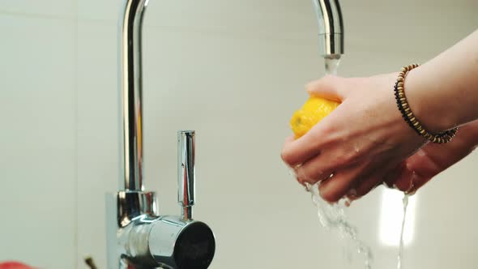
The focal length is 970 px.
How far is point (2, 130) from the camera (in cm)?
98.0
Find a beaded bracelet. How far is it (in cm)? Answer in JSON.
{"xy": [411, 116], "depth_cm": 79.3}
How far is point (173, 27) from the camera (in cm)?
109.0
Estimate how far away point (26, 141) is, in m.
0.992
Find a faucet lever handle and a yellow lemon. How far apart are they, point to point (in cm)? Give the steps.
Faucet lever handle: pixel (185, 172), depth ≈ 81.1 cm
Yellow lemon: pixel (311, 114), depth ≈ 85.1 cm
Difference across the image ≈ 11.8 cm
Depth difference = 85.1 - 81.1 = 4.0 cm
Total distance = sqrt(difference across the image^2 + depth difference^2) = sqrt(11.8^2 + 4.0^2) = 12.5 cm
